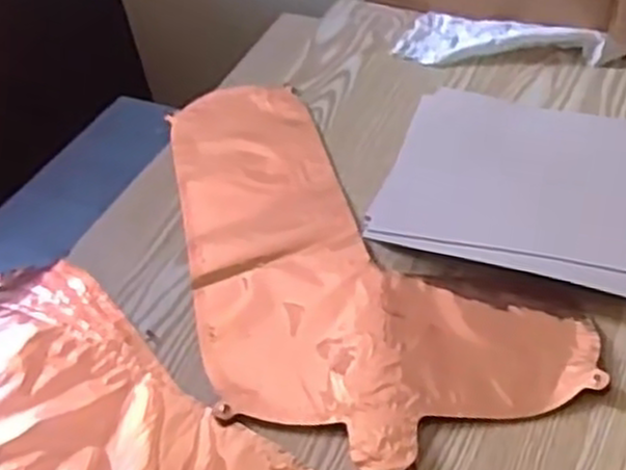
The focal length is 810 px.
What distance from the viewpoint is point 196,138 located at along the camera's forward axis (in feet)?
2.33

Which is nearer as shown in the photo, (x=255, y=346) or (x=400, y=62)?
(x=255, y=346)

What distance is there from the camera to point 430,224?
605 mm

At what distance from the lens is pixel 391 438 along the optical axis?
1.546ft

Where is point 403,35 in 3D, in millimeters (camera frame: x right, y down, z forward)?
(89, -192, 802)

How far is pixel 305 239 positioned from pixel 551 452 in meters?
0.25

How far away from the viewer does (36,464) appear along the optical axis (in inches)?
19.56

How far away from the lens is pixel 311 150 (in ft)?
2.27

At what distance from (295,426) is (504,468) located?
129mm

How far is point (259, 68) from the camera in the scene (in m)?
0.79

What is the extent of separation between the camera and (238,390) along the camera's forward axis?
0.52 meters

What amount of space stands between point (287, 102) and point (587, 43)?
278 millimetres

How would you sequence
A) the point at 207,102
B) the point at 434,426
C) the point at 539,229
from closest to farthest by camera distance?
the point at 434,426 < the point at 539,229 < the point at 207,102

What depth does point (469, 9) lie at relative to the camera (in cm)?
81.2

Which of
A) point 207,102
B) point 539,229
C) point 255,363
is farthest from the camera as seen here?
point 207,102

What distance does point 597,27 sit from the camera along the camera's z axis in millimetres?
753

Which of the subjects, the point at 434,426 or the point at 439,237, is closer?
the point at 434,426

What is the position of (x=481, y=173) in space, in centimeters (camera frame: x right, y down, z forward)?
(13.2, -4.8, 63.4)

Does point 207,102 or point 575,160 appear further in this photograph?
point 207,102

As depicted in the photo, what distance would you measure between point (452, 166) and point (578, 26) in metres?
0.23

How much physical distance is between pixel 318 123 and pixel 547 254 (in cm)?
24.6

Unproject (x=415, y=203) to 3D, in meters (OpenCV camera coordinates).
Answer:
(0.079, -0.023, 0.616)

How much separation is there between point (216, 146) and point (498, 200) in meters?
0.24
